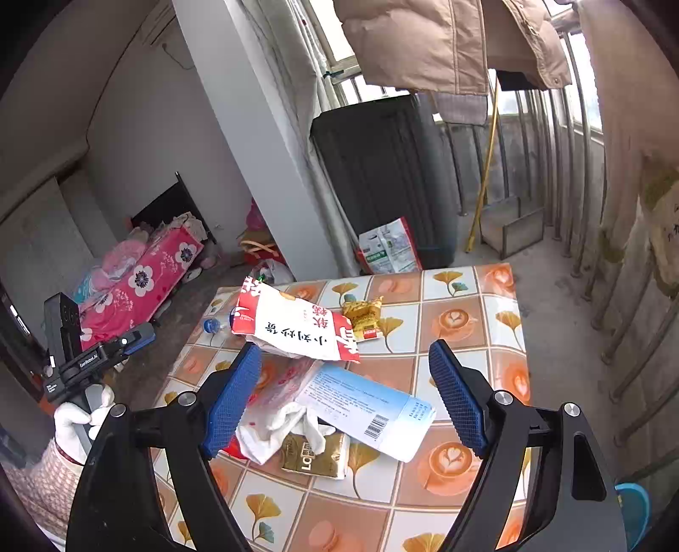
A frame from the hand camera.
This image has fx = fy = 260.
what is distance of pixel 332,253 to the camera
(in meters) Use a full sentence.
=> The range from the camera to pixel 332,253 is 1.215 meters.
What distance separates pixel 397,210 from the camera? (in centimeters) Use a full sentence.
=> The z-distance from the camera to pixel 397,210 is 103.5 centimeters.
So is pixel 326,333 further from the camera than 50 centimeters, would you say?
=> No.
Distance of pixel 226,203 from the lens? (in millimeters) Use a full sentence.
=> Pixel 226,203 sits 2009 millimeters from the camera.
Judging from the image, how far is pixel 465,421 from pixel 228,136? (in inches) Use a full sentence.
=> The Euclidean distance from pixel 465,421 to pixel 228,136 measures 49.2 inches.
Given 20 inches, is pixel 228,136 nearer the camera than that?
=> No.
